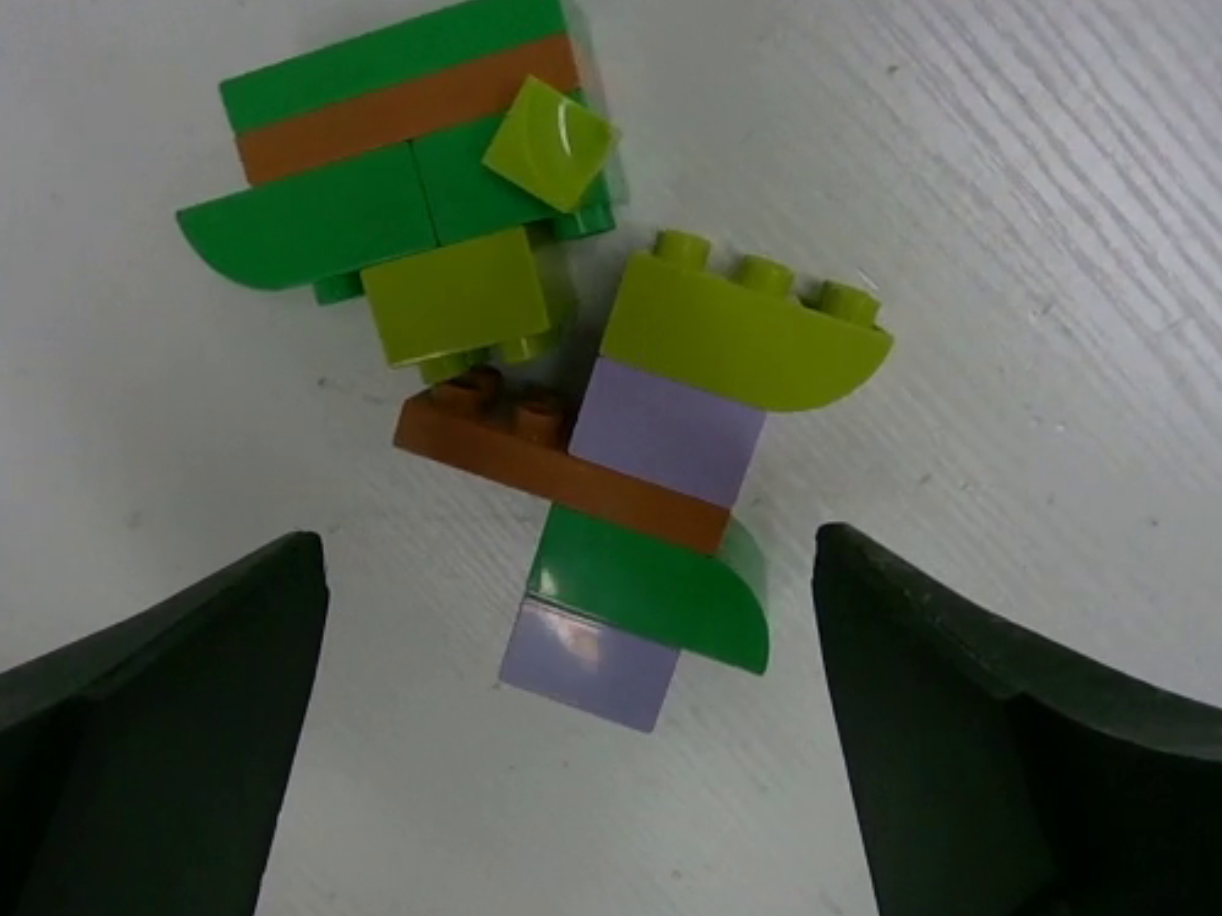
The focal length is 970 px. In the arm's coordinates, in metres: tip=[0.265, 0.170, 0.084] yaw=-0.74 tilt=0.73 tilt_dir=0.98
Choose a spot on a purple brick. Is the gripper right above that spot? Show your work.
Purple brick: pixel (606, 672)
Spot straight below the gripper: (597, 501)
Gap right in the image ≈ 0.001 m
Gap up in the image ≈ -0.035 m
Image right, in the arm's axes = (cos(yaw), sin(yaw)) = (cos(-0.74), sin(-0.74)) = (0.738, -0.674)
Image up, in the arm's axes = (-sin(yaw), cos(yaw)) = (0.674, 0.738)
Move = gap right × image right + gap up × image up = 0.001 × (0.738, -0.674) + (-0.035) × (0.674, 0.738) = (-0.023, -0.027) m
Goal = tip + move = (0.265, 0.170) + (-0.023, -0.027) = (0.242, 0.143) m
Distance to move = √((-0.023)² + (-0.027)²) = 0.035 m
Lined up (within 0.02 m)? 0.035 ≥ 0.02, so no
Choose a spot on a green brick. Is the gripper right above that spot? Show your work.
Green brick: pixel (329, 221)
Spot straight below the gripper: (597, 501)
Gap right in the image ≈ -0.049 m
Gap up in the image ≈ 0.052 m
Image right, in the arm's axes = (cos(yaw), sin(yaw)) = (cos(-0.74), sin(-0.74)) = (0.738, -0.674)
Image up, in the arm's axes = (-sin(yaw), cos(yaw)) = (0.674, 0.738)
Move = gap right × image right + gap up × image up = -0.049 × (0.738, -0.674) + 0.052 × (0.674, 0.738) = (-0.001, 0.071) m
Goal = tip + move = (0.265, 0.170) + (-0.001, 0.071) = (0.264, 0.241) m
Distance to move = √((-0.001)² + 0.071²) = 0.071 m
Lined up (within 0.02 m)? 0.071 ≥ 0.02, so no
